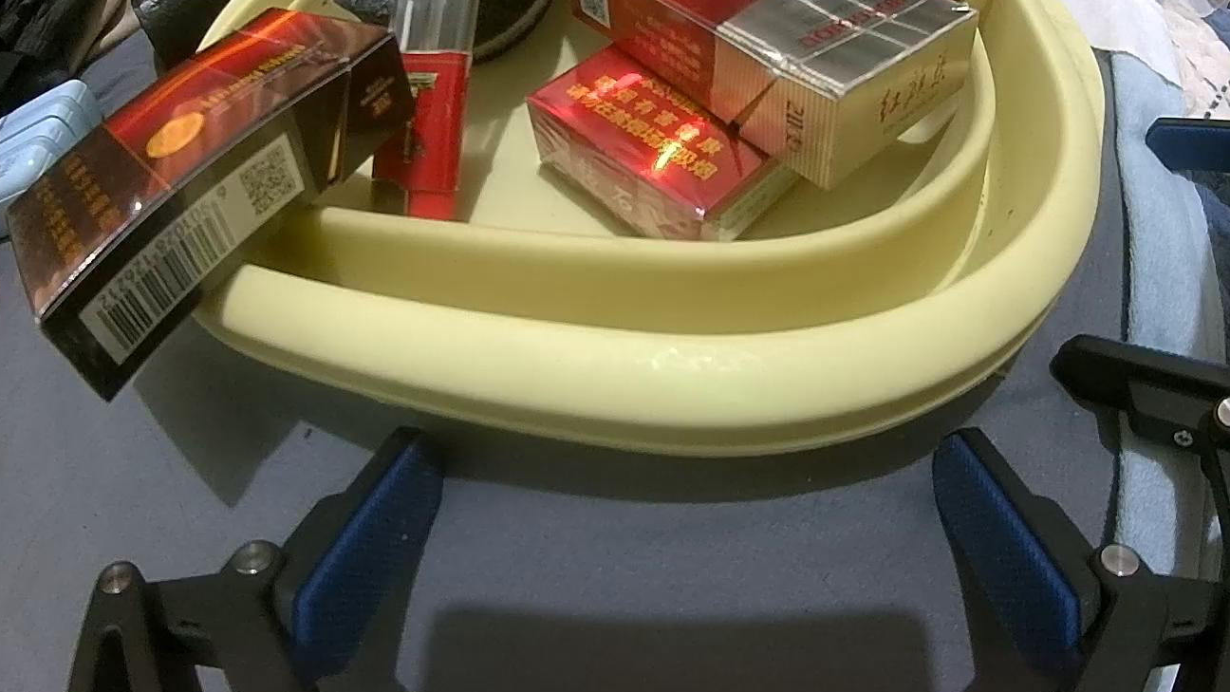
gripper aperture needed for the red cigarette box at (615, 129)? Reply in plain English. The red cigarette box at (615, 129) is roughly 0.031 metres across.
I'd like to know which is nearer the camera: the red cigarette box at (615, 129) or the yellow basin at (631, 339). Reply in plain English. The red cigarette box at (615, 129) and the yellow basin at (631, 339) differ in depth, and the closer of them is the yellow basin.
